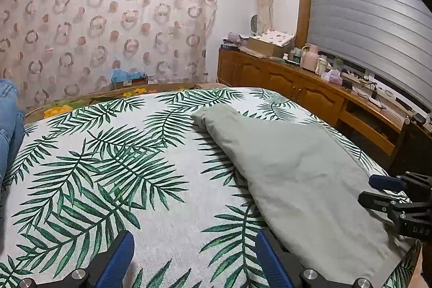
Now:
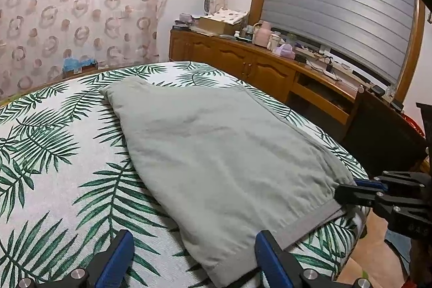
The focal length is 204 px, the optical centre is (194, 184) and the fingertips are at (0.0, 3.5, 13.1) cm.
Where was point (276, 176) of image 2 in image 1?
[365, 224]
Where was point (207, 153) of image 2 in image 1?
[316, 202]
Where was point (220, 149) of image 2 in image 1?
[324, 198]
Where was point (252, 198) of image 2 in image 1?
[354, 247]
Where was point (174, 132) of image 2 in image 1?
[285, 177]
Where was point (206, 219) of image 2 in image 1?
[330, 267]
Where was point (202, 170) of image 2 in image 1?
[316, 220]
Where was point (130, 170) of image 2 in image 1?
[253, 216]
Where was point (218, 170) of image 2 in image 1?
[327, 220]
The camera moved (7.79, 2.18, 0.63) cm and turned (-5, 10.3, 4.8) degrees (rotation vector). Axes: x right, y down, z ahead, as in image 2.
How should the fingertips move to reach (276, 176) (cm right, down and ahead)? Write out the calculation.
Same point in image 1: (365, 224)
Lens distortion: too large to triangulate
Depth ≈ 17.5 cm
Right of the camera ≈ 7.5 cm
Down from the camera ≈ -0.7 cm
Offset = (right, down, depth) - fingertips = (7.5, -0.7, 17.5) - (0.0, 3.5, 13.1) = (7.5, -4.2, 4.4) cm
Would the fingertips close on that exact spot? no
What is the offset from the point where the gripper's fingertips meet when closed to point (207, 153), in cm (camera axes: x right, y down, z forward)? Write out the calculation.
Same point in image 1: (316, 202)
Lens distortion: too large to triangulate
Depth ≈ 18.6 cm
Right of the camera = (x - centre x) · depth / focal length = (207 - 194) · 18.6 / 204 = 1.2 cm
Down from the camera = (y - centre y) · depth / focal length = (153 - 184) · 18.6 / 204 = -2.8 cm
Offset = (right, down, depth) - fingertips = (1.2, -2.8, 18.6) - (0.0, 3.5, 13.1) = (1.2, -6.3, 5.5) cm
Would the fingertips close on that exact spot? no
